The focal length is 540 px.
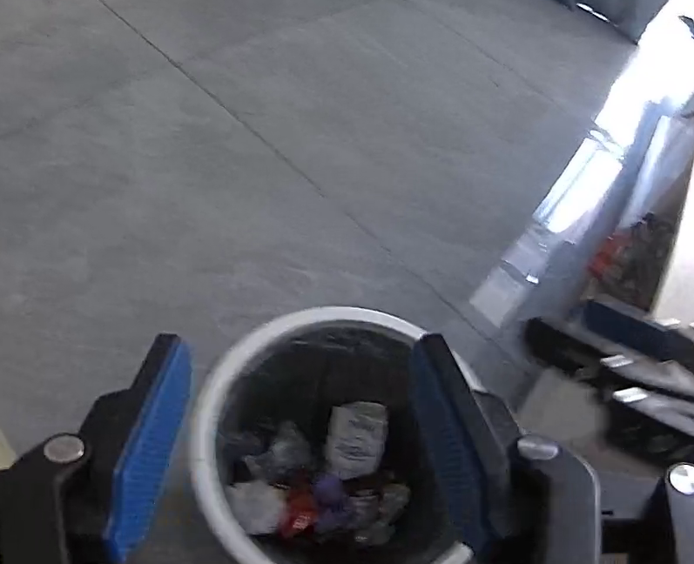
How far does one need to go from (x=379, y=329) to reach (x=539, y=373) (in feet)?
1.566

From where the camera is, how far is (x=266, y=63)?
105.5 centimetres

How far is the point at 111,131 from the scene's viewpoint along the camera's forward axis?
2.713 feet

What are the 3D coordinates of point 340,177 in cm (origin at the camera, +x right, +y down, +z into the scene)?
(-1.2, -18.2, 92.6)

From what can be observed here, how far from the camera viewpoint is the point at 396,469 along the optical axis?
53.2 centimetres

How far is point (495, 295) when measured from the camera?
2.904 feet

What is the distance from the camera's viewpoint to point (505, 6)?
1.643 meters

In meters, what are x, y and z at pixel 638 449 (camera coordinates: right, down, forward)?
(0.100, 0.060, 0.158)

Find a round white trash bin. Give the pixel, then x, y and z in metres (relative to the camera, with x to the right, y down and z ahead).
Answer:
(222,508), at (-0.081, 0.158, 0.338)

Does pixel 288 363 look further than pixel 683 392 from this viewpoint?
Yes

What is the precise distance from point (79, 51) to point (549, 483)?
1129 millimetres

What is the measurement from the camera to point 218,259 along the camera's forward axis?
75.9cm

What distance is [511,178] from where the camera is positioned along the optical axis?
1085mm

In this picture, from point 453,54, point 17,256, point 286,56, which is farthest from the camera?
point 453,54

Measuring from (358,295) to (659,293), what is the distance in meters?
0.487

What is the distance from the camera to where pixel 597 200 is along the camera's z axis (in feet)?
3.772

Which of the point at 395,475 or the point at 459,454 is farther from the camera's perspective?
the point at 395,475

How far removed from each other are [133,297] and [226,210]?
0.213 metres
